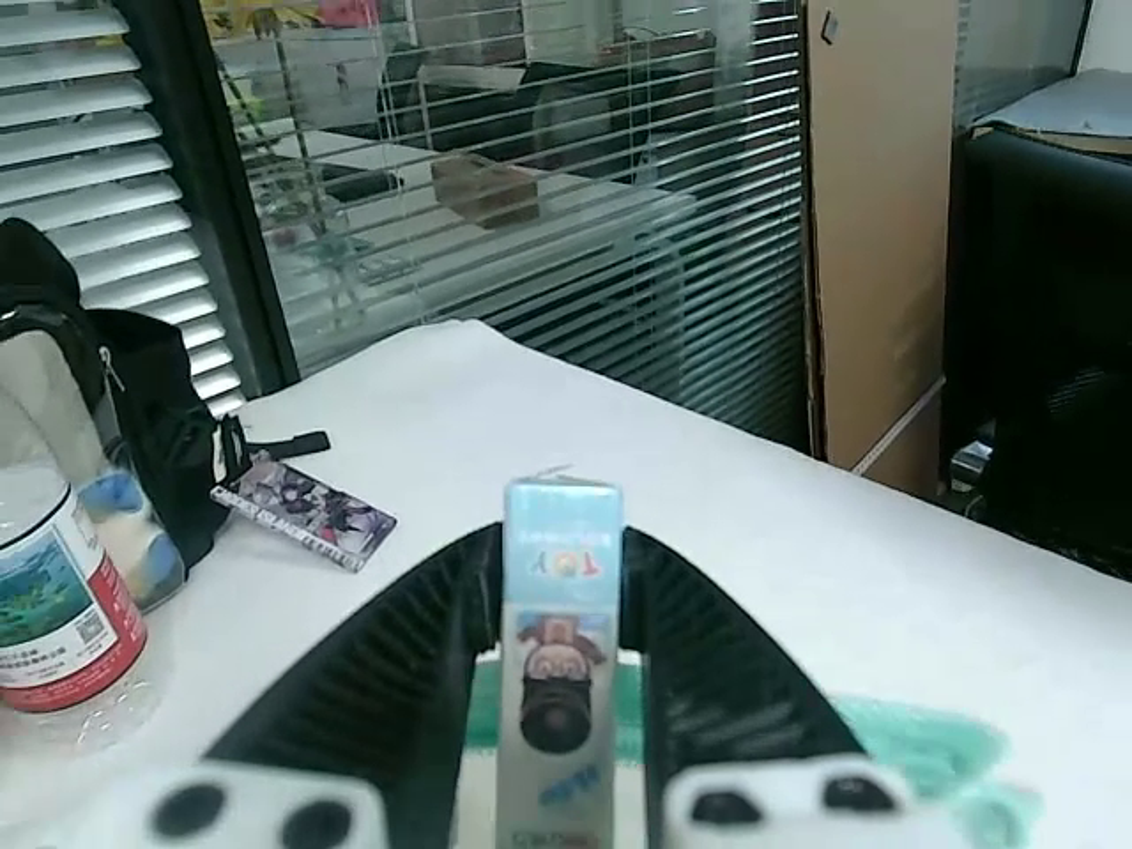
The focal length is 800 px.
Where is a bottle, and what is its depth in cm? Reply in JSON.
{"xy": [52, 593], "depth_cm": 32.2}
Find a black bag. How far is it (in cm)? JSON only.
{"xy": [133, 427], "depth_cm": 41.0}
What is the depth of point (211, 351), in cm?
61.9
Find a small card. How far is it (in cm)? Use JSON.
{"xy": [305, 510], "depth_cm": 45.3}
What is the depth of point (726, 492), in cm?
45.7
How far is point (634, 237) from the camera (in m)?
0.947
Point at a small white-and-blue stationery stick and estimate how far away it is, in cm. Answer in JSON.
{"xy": [561, 660], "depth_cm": 12.8}
